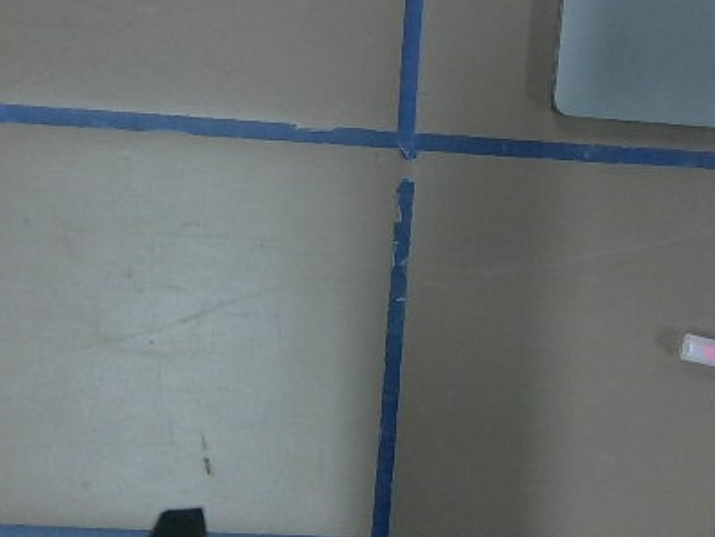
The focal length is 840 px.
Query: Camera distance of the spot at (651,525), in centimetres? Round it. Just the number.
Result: 51
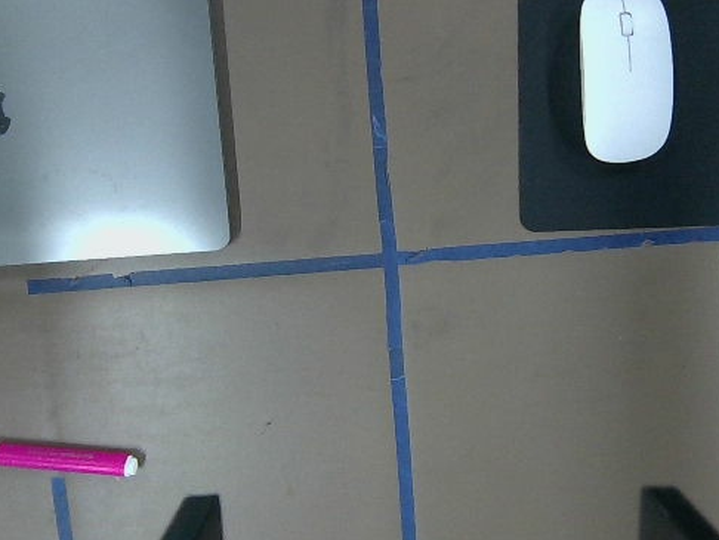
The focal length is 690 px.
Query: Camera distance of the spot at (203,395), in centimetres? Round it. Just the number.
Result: 49
